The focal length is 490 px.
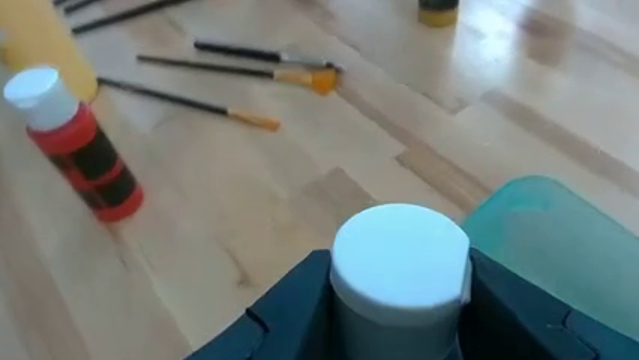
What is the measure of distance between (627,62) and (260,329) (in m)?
0.377

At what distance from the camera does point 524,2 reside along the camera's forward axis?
40.6 cm

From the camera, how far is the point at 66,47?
376mm

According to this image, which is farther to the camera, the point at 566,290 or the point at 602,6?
the point at 602,6

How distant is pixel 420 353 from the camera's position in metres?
0.086

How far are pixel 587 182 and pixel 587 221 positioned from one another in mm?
85

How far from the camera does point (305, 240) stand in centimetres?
28.9

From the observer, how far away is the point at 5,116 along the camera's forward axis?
1.329 ft

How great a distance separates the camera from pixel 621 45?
0.354 m

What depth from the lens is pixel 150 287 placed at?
28.4cm

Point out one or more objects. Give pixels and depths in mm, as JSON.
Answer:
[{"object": "white-capped bottle", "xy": [398, 269], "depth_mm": 85}]

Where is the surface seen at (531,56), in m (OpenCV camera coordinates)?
(0.162, -0.094, 0.362)

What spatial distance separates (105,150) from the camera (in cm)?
28.9

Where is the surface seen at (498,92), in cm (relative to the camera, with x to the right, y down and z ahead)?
(12.9, -6.3, 34.3)

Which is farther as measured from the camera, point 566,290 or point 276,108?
point 276,108

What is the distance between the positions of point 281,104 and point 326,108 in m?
0.035

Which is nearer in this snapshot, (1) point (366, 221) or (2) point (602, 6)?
(1) point (366, 221)
